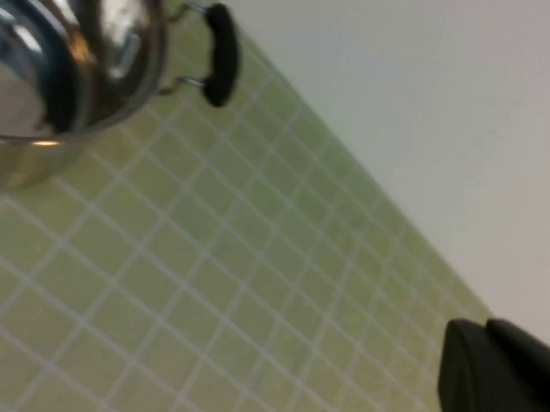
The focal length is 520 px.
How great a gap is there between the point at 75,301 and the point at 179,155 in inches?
6.60

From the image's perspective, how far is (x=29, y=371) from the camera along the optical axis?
36.7cm

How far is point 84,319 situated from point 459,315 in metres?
0.486

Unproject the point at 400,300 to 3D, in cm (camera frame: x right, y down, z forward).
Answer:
(15.0, 11.3, 62.7)

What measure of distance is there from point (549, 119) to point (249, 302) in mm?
343

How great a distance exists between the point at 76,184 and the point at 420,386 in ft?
1.417

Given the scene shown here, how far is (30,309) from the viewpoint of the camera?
37.9cm

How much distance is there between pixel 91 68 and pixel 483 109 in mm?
382

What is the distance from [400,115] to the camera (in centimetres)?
59.2

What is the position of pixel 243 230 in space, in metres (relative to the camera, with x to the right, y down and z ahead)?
(-0.032, 0.024, 0.518)

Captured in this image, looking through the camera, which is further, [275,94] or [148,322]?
[275,94]

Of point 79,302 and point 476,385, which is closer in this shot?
point 476,385

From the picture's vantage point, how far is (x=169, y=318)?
0.441 meters

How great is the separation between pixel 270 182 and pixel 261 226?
2.14 inches

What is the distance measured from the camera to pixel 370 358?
0.565 meters

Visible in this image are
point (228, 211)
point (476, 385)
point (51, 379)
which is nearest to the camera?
point (476, 385)

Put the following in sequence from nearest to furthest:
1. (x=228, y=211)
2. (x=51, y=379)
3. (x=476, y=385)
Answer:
1. (x=476, y=385)
2. (x=51, y=379)
3. (x=228, y=211)

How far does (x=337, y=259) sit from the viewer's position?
58.5cm

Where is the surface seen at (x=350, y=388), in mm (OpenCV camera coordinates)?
(77, 186, 533)

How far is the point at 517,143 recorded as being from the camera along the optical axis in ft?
1.805

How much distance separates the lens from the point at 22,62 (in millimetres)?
428

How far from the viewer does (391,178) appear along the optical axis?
655mm

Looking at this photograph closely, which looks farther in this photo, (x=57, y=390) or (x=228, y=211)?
(x=228, y=211)
